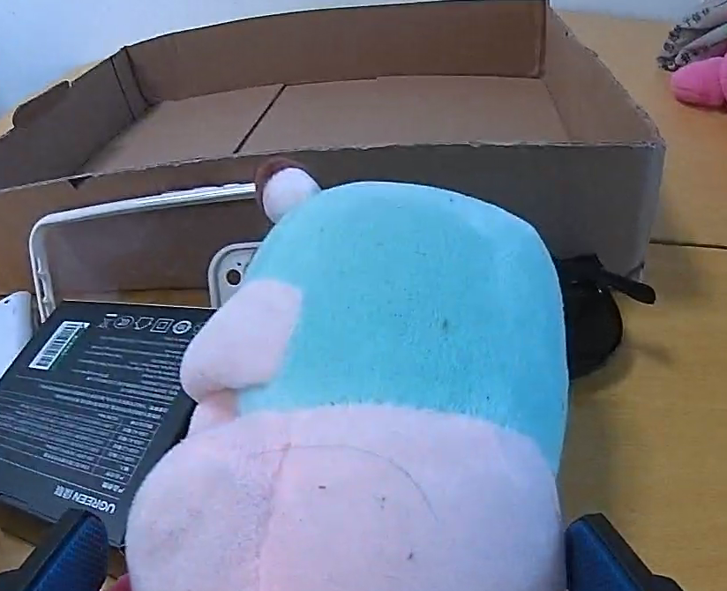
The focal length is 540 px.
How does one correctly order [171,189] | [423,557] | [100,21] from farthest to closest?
[100,21] > [171,189] > [423,557]

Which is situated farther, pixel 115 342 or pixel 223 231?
pixel 223 231

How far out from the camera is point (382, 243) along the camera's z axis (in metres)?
0.127

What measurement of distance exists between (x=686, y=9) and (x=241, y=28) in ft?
2.865

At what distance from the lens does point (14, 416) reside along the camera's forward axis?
0.548ft

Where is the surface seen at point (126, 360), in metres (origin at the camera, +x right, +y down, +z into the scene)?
(-0.086, 0.022, 0.184)

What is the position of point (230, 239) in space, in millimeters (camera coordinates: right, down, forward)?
(-63, -27, 253)

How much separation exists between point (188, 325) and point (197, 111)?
1.282ft

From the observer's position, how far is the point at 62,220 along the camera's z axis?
239 mm

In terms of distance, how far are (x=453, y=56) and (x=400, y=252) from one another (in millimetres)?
447

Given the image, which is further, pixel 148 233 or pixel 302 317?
pixel 148 233

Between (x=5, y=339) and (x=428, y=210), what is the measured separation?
22.7 centimetres

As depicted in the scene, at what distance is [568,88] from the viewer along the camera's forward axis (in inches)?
14.84

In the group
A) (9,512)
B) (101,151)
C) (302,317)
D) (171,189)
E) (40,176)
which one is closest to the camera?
(302,317)

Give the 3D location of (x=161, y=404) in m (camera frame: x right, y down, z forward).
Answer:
(-0.065, 0.035, 0.165)

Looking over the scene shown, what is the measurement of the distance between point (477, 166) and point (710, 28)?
0.531 metres

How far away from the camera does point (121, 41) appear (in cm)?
100.6

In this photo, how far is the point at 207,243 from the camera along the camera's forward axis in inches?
10.11

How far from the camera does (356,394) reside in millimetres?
105

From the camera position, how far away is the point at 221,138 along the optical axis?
443 mm

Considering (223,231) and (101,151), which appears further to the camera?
(101,151)

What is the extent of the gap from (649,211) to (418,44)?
35.6 centimetres

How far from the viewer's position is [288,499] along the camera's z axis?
3.42 inches
